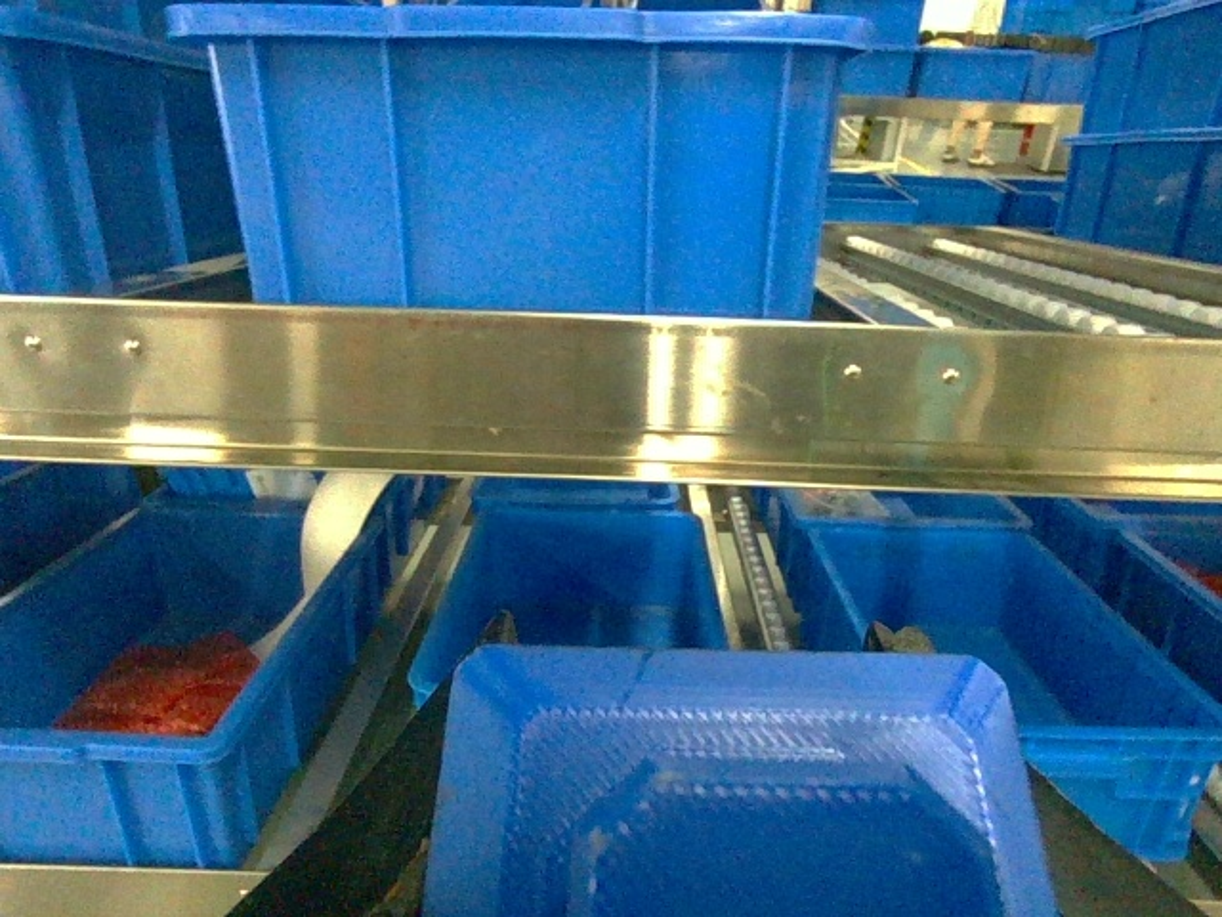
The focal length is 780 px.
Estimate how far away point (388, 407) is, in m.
0.433
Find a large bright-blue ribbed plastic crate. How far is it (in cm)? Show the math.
Pixel: (451, 157)
Opposite edges: (229, 148), (825, 167)
Span in the image = √((825 - 229)² + (167 - 148)²) = 596 px
Real span ≈ 30.5 cm
Depth = focal length × real span / span in the image = 780 × 30.5 / 596 = 39.9 cm
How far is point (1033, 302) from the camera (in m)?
0.744
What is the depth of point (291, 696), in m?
0.805
